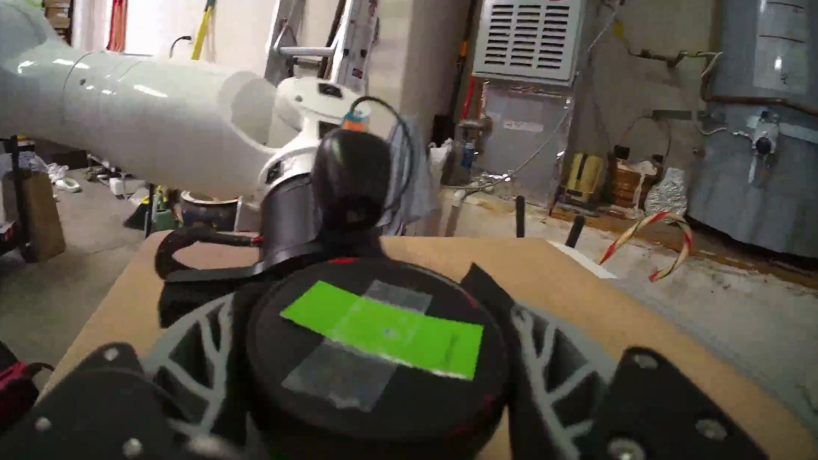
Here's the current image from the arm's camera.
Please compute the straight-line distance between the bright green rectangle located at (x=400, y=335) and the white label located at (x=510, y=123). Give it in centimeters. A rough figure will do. Approximately 151 centimeters.
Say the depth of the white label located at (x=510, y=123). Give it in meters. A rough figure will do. 1.46 meters or so.
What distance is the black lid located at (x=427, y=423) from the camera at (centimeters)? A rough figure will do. Roughly 7 centimeters from the viewpoint.
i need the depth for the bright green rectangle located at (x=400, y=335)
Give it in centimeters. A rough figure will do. 9 centimeters, roughly.
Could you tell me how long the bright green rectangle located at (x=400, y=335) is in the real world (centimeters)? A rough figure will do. Looks like 5 centimeters.
